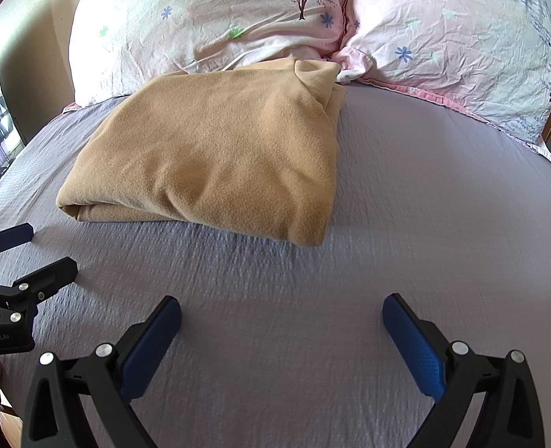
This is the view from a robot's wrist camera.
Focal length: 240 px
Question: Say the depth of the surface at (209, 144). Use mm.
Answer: 124 millimeters.

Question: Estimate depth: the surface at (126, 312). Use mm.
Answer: 104 millimeters.

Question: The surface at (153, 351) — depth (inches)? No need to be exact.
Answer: 3 inches.

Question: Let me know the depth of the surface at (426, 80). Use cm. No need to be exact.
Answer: 27 centimeters.

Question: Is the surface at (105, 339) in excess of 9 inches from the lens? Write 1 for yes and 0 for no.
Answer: 0

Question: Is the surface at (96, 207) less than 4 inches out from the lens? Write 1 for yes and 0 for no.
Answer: 0

